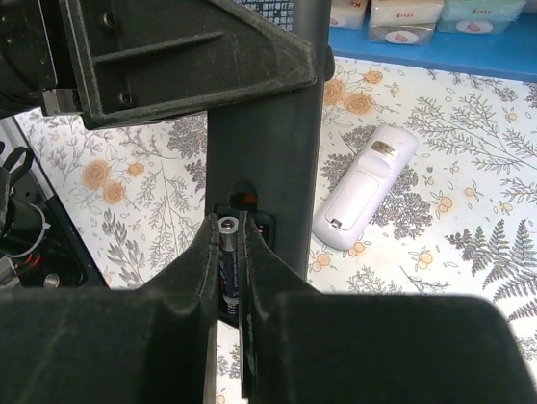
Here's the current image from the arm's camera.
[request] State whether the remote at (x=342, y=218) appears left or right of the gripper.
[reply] right
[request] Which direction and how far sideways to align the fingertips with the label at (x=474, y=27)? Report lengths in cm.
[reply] 25.9 right
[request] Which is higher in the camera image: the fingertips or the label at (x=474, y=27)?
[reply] the label at (x=474, y=27)
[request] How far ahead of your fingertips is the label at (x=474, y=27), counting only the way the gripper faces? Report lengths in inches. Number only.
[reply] 11.8
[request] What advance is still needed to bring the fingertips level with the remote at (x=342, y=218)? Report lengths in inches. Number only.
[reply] 4.8
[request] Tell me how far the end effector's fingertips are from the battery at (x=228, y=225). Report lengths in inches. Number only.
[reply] 0.5
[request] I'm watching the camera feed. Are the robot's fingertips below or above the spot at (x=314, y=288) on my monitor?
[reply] above
